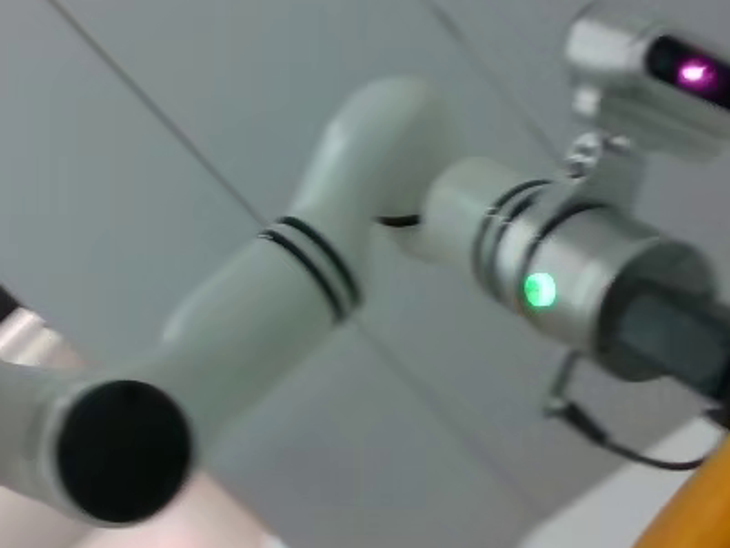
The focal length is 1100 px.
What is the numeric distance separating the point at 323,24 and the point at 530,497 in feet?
2.699

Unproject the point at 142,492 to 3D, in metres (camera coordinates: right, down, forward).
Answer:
(-0.096, 0.095, 0.472)

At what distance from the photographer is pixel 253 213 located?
137.5 centimetres

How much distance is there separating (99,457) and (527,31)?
931 millimetres

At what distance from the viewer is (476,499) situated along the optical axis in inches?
67.21

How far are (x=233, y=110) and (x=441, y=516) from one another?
759 mm

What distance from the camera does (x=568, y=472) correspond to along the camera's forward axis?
65.84 inches

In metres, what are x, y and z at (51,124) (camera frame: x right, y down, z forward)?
(-0.375, -0.179, 1.316)

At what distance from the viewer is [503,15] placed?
1.265 m

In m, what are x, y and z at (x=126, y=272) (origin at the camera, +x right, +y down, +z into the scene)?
(-0.309, -0.002, 1.418)

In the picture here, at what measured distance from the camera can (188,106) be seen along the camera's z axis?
4.308 ft

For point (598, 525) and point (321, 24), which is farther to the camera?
point (321, 24)

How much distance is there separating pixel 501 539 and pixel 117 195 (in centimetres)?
83.3

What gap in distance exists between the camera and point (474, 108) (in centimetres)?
131.4

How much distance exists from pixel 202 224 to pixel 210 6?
0.896 feet

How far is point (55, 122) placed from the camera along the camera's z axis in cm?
131.5

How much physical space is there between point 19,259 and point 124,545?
2.316 metres

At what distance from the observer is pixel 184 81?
1298mm

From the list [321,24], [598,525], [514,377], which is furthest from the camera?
[514,377]

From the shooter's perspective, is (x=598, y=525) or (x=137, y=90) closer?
(x=598, y=525)

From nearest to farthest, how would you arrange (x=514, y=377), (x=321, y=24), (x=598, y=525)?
(x=598, y=525) → (x=321, y=24) → (x=514, y=377)

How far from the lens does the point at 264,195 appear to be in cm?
136.7
